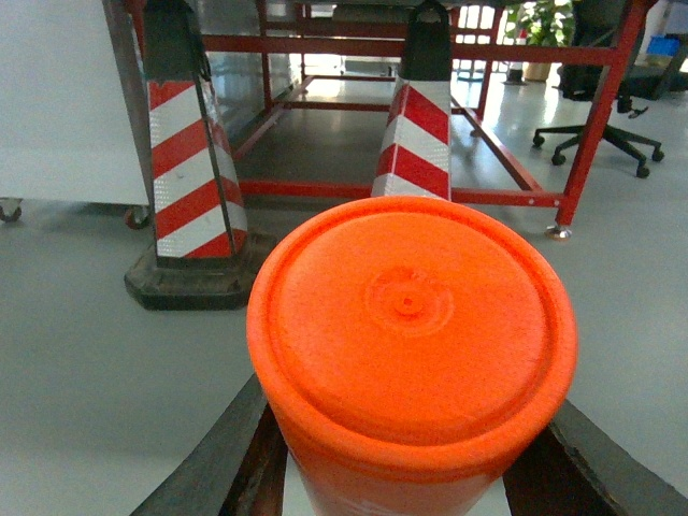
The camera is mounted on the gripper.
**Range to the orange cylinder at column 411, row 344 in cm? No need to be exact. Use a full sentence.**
The estimated depth of the orange cylinder at column 411, row 344 from the camera is 6 centimetres.

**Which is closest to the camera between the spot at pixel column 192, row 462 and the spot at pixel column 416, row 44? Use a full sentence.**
Of the spot at pixel column 416, row 44 and the spot at pixel column 192, row 462, the one nearer the lens is the spot at pixel column 192, row 462.

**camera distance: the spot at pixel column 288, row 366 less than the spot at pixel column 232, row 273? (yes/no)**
yes

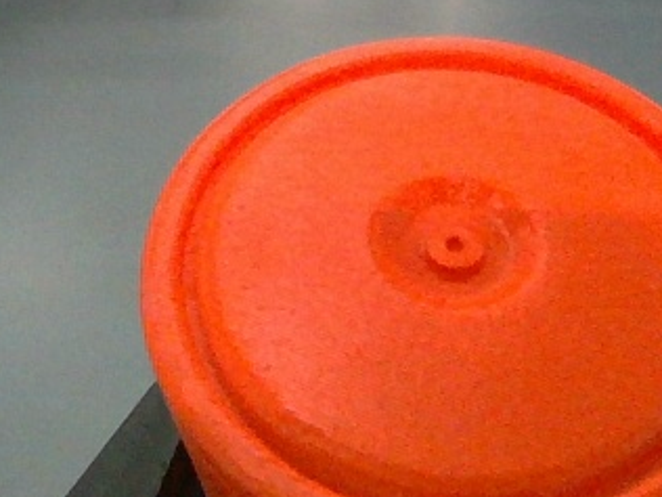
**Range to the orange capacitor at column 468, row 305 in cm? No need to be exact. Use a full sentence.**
The estimated depth of the orange capacitor at column 468, row 305 from the camera is 6 centimetres.

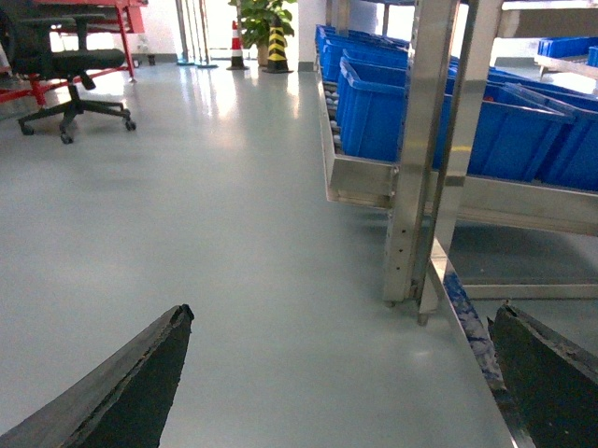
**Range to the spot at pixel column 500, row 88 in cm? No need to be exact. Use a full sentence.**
The estimated depth of the spot at pixel column 500, row 88 from the camera is 104 centimetres.

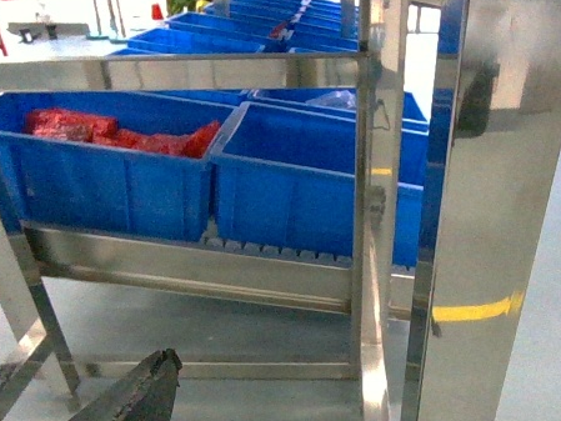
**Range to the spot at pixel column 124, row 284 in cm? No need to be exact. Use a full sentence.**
The estimated depth of the spot at pixel column 124, row 284 from the camera is 96 centimetres.

